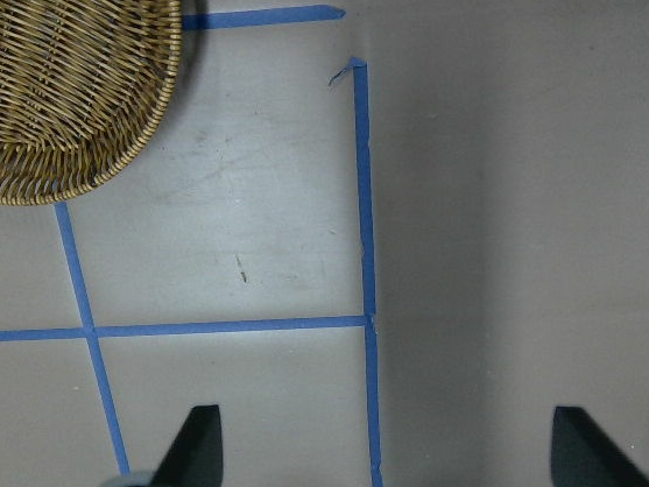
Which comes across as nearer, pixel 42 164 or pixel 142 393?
pixel 42 164

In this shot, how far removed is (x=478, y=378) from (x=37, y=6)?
43.6cm

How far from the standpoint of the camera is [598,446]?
0.122 metres

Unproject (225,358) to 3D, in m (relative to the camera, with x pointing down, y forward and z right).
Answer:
(0.098, 0.462, -0.085)

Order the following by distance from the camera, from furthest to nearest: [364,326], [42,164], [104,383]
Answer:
[104,383], [364,326], [42,164]

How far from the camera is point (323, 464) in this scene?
49.8 cm

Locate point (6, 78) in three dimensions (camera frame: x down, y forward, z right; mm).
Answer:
(-116, 380, -223)

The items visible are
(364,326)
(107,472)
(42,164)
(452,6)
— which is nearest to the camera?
(452,6)

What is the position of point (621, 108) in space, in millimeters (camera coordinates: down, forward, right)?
(-95, 377, 210)

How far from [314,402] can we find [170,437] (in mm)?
138

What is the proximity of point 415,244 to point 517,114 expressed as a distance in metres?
0.120

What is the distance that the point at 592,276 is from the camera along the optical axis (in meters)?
0.422

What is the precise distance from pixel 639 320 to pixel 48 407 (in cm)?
51.4

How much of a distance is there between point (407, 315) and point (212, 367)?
173 mm

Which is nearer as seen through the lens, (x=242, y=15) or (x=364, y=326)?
(x=242, y=15)

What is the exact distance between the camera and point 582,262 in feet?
1.372

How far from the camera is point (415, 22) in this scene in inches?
14.30

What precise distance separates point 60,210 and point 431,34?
1.006 ft

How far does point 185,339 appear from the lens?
457 mm

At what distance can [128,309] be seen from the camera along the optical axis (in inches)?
17.69

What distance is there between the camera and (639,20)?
35.6 cm

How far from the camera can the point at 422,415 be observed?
475 millimetres
